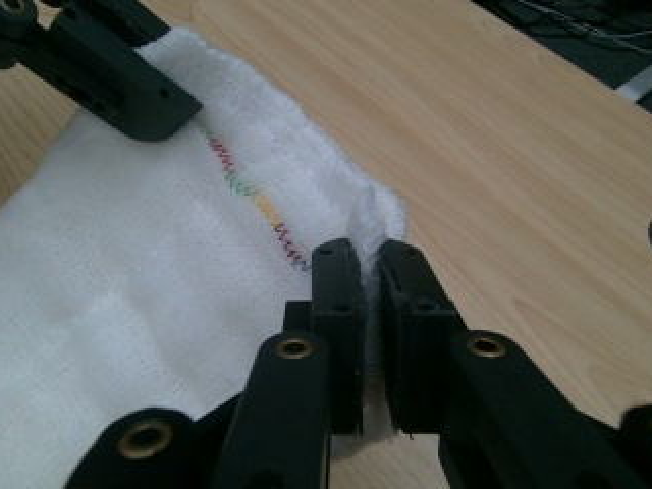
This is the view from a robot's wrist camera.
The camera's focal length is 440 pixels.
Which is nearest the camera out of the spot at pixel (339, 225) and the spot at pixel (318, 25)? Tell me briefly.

Looks like the spot at pixel (339, 225).

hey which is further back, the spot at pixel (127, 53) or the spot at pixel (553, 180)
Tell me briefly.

The spot at pixel (553, 180).

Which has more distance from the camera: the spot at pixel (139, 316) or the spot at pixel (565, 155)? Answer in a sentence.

The spot at pixel (565, 155), it's more distant.

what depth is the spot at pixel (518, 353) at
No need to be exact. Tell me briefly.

Around 67 mm.

